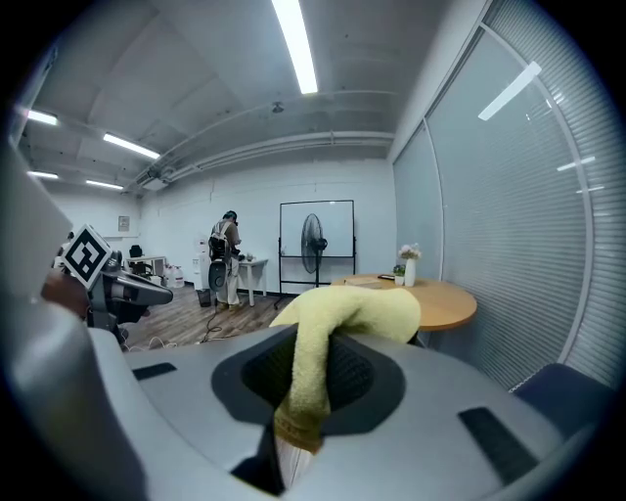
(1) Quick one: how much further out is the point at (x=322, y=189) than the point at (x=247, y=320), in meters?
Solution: 0.76 m
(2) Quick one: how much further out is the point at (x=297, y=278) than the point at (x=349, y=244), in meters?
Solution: 0.40 m
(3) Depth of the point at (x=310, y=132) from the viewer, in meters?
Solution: 2.36 m
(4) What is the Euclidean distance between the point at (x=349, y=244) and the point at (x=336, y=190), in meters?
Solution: 1.07 m
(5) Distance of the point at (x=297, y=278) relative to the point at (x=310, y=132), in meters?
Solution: 2.81 m
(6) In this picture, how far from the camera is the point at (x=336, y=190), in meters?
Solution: 2.58 m
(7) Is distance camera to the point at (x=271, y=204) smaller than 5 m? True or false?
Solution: true
